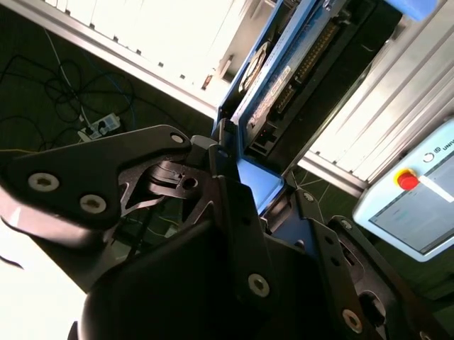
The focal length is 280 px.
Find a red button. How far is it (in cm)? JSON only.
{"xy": [407, 180], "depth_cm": 47.8}
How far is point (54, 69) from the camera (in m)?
1.319
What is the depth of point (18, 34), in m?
1.252
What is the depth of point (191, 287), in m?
0.065
